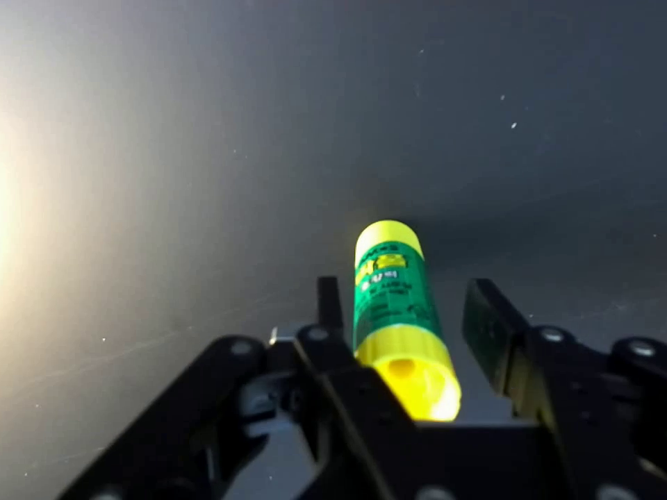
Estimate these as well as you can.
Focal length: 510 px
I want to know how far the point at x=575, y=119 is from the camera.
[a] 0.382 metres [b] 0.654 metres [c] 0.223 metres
c
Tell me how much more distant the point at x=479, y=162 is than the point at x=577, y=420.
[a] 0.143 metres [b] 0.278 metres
a
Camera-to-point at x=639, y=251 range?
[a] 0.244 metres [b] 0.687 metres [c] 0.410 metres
a
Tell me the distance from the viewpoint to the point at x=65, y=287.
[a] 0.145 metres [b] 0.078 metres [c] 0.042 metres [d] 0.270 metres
d
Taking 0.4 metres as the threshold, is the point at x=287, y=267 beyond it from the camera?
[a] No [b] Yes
a
